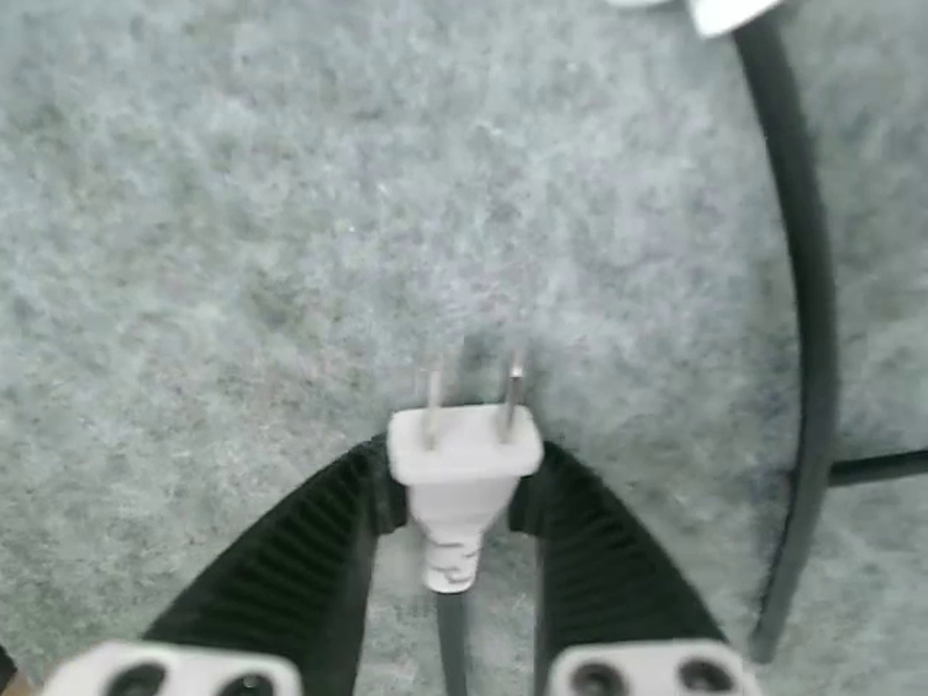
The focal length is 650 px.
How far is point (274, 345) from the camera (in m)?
0.11
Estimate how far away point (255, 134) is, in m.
0.10
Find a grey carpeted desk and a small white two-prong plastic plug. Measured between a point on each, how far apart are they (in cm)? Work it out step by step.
Grey carpeted desk: pixel (218, 219), depth ≈ 10.2 cm
Small white two-prong plastic plug: pixel (460, 461), depth ≈ 10.5 cm
Gap in the image plane ≈ 5.4 cm
Depth gap = 10.5 − 10.2 = 0.3 cm
Straight-line distance = √(gap in the image plane² + depth gap²) = √(5.4² + 0.3²) = 5.4 cm
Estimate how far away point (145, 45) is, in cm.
9.1
